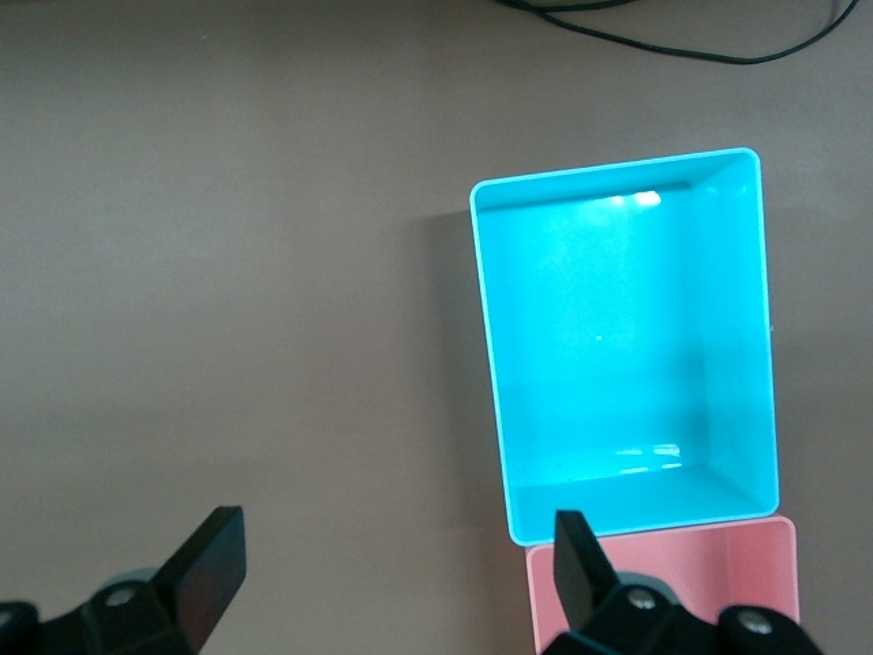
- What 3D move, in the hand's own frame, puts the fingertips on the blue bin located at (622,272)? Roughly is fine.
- 8 inches to the right, 3 inches up, 15 inches forward
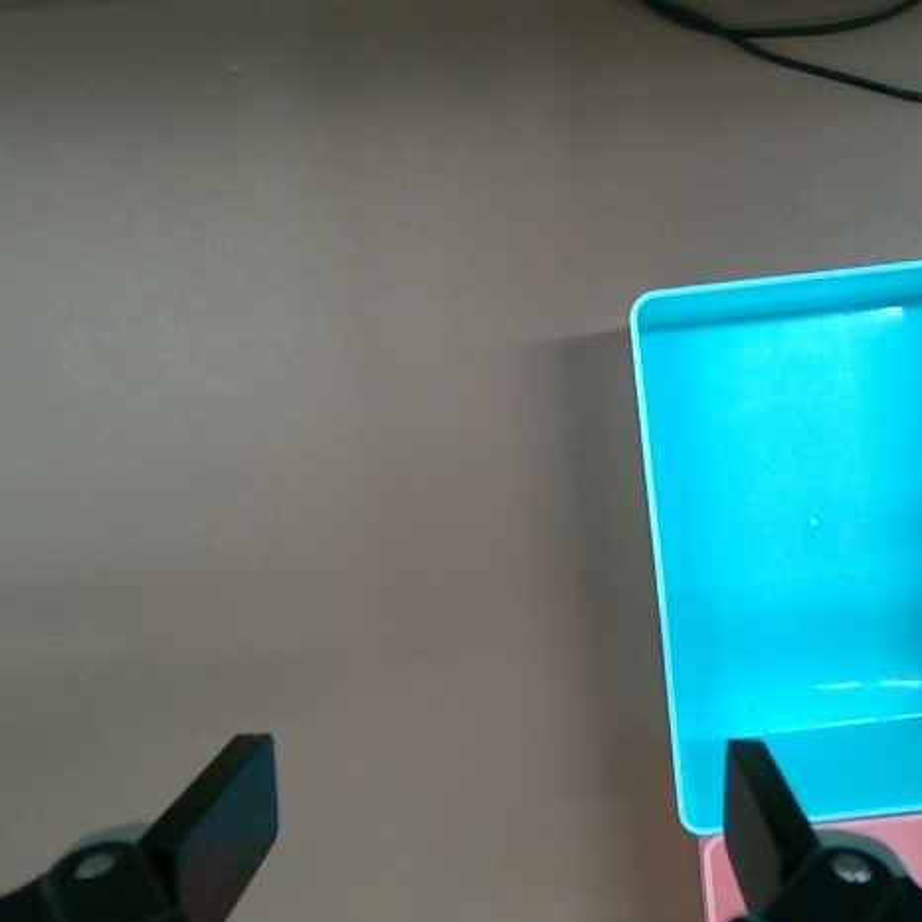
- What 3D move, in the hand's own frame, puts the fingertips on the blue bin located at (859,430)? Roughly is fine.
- 9 inches to the right, 2 inches up, 15 inches forward
